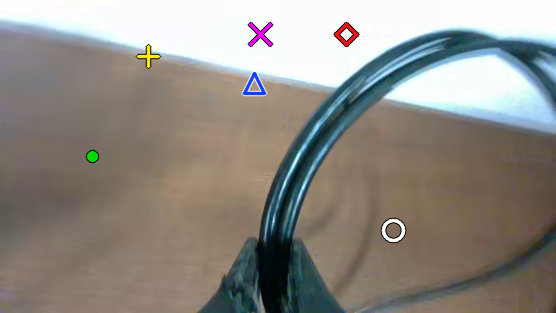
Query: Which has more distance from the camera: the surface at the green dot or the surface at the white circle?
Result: surface at the white circle
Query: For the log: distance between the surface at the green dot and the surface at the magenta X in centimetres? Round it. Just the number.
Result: 18
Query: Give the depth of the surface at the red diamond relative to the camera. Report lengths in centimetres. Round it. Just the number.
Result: 25
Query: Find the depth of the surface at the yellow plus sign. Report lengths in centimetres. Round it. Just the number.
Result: 27
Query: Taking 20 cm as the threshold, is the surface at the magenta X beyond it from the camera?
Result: yes
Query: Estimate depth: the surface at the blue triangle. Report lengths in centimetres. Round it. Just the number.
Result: 29
